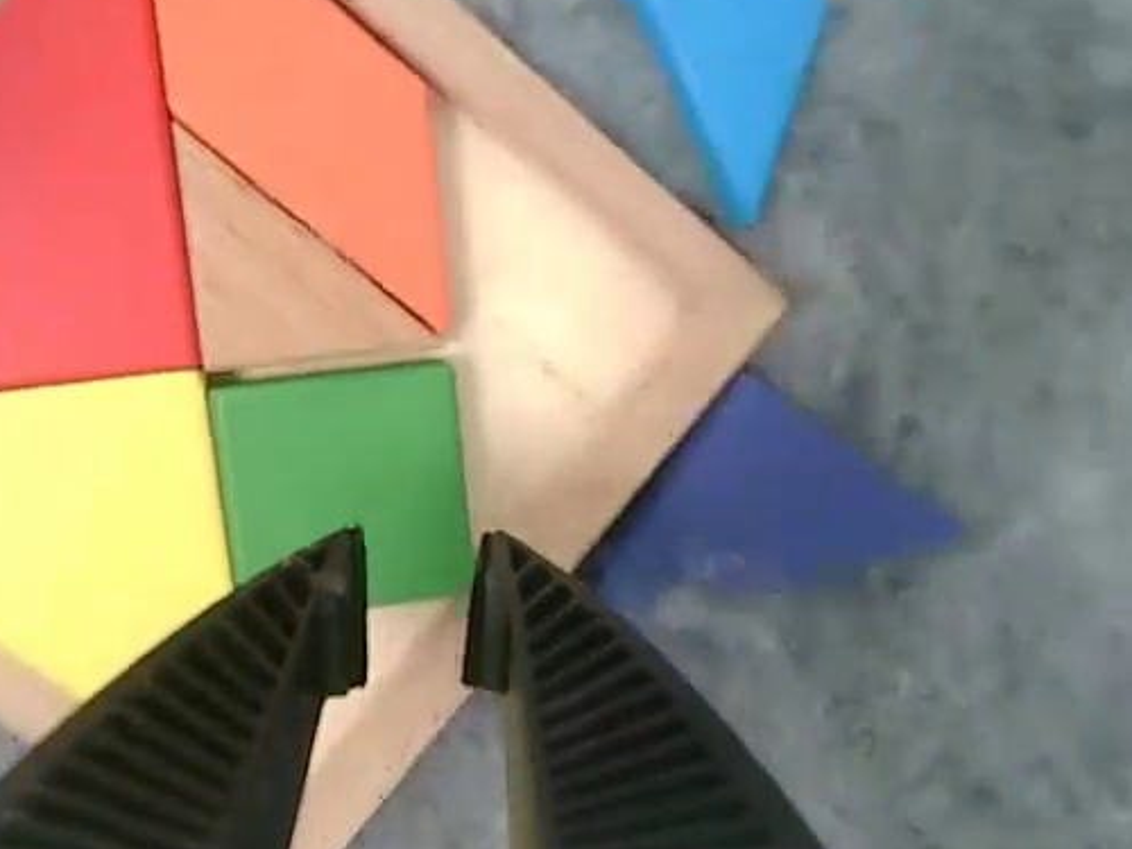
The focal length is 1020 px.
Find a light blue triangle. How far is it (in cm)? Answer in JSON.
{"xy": [725, 39], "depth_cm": 14.7}
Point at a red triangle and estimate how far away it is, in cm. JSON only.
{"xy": [12, 218], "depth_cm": 14.4}
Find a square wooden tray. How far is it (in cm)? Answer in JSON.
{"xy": [564, 322], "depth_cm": 15.8}
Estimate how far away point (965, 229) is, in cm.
16.4
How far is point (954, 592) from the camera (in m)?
0.173
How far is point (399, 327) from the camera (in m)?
0.152
